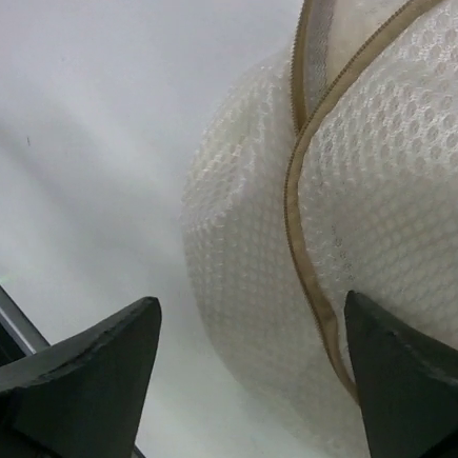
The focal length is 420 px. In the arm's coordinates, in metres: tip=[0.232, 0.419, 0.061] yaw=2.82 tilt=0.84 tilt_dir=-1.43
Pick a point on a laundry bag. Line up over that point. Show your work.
Laundry bag: at (392, 95)
Going straight down, the gripper lands at: (276, 291)
Gap right in the image ~ 0.049 m
Gap up in the image ~ 0.065 m
Image right, in the arm's axes = (cos(yaw), sin(yaw)) = (cos(2.82), sin(2.82)) = (-0.949, 0.316)
Image up, in the arm's axes = (-sin(yaw), cos(yaw)) = (-0.316, -0.949)
Move = gap right * image right + gap up * image up = 0.049 * (-0.949, 0.316) + 0.065 * (-0.316, -0.949) = (-0.067, -0.046) m
New position = tip + move = (0.232, 0.419) + (-0.067, -0.046) = (0.165, 0.373) m
Distance to move = sqrt((-0.067)**2 + (-0.046)**2) = 0.081 m
Lined up already (within 0.02 m)? 0.081 >= 0.02, so no
